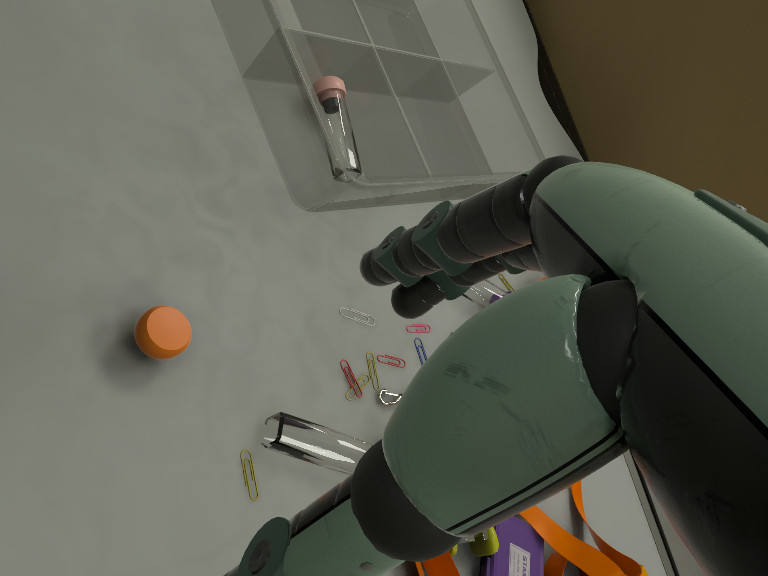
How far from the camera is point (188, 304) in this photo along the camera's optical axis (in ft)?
1.192

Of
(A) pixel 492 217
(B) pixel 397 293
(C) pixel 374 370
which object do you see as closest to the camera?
(A) pixel 492 217

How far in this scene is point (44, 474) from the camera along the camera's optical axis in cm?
28.1

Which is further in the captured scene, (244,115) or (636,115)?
(636,115)

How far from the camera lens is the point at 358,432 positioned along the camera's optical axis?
413 mm

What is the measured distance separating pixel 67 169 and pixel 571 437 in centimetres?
34.1

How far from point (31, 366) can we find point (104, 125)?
15.2 centimetres

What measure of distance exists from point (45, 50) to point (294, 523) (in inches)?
14.14

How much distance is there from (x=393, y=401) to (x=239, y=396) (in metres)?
0.119

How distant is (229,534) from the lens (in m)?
0.328

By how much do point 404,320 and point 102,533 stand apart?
10.22 inches

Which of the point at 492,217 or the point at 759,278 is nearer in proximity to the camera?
the point at 759,278

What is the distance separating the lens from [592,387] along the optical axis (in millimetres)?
76

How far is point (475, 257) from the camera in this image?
0.144m

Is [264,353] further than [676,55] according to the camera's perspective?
No

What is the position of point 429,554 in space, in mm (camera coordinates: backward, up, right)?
(-91, -38, 7)

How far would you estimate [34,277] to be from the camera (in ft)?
1.019

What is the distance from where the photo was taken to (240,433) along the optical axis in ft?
1.163

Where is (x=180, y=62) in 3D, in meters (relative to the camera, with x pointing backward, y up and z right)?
(-0.431, 0.153, -0.138)

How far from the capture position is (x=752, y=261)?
6.9 cm

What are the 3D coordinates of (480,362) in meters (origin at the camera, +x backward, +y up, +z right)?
(-0.080, -0.009, 0.012)

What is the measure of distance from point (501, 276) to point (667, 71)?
0.447 meters

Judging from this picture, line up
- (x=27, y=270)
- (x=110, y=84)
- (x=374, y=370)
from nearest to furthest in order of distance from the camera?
(x=27, y=270) → (x=110, y=84) → (x=374, y=370)
